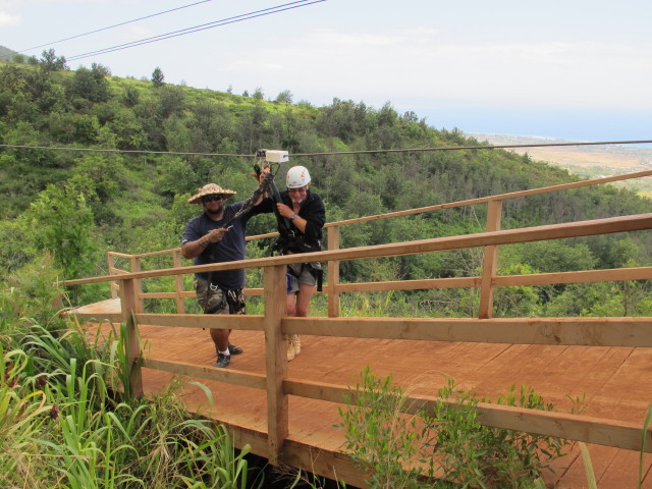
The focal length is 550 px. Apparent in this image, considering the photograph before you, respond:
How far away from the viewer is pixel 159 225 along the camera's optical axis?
30578 millimetres

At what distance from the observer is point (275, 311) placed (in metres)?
2.69

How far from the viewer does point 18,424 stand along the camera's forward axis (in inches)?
107

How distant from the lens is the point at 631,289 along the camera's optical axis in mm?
11773

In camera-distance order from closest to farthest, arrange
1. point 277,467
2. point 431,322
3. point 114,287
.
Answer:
point 431,322
point 277,467
point 114,287

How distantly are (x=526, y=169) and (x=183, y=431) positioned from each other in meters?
63.7

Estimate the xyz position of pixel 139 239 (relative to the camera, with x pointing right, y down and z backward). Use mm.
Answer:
(-10131, -248, -29781)

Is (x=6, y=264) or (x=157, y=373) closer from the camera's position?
(x=157, y=373)

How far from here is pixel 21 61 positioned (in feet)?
200

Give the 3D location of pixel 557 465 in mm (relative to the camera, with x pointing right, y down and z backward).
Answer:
(916, 872, -2172)

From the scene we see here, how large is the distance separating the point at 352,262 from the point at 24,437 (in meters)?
33.6

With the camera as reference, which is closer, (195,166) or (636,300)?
(636,300)

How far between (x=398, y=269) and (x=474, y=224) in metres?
15.2

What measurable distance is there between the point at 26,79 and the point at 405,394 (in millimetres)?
50308

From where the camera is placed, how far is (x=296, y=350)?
417 cm

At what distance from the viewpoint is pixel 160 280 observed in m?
23.0

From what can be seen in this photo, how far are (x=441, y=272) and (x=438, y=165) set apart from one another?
22301 mm

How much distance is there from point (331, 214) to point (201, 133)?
13.0 metres

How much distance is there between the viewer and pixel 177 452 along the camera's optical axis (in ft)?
10.3

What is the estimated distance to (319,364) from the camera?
3.94m

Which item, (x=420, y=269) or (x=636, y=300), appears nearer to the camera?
(x=636, y=300)

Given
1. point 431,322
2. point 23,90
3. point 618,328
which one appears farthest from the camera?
point 23,90

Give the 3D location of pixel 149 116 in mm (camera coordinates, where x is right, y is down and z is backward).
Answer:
(-15268, -11044, -47469)
